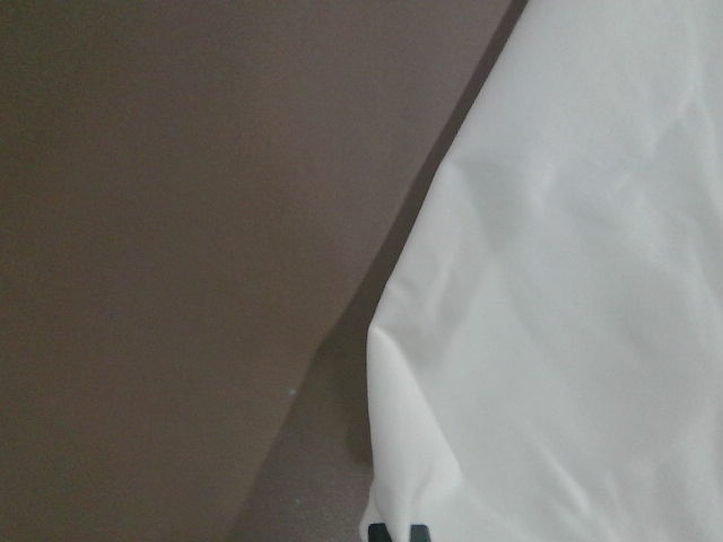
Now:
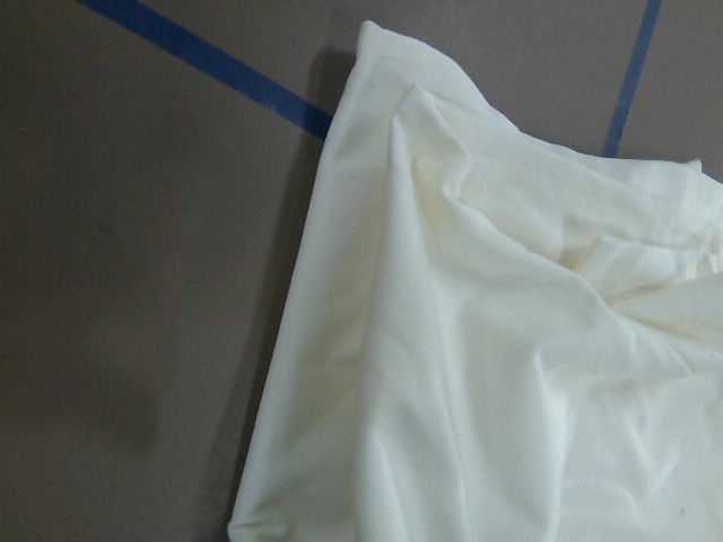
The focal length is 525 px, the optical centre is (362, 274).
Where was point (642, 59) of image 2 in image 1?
out of view
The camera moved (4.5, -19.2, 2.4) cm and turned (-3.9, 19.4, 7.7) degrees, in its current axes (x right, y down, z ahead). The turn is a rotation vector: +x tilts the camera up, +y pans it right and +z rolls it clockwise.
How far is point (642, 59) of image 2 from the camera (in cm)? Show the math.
Same point in image 1: out of view, so can't triangulate
Estimated depth ≈ 28.0 cm
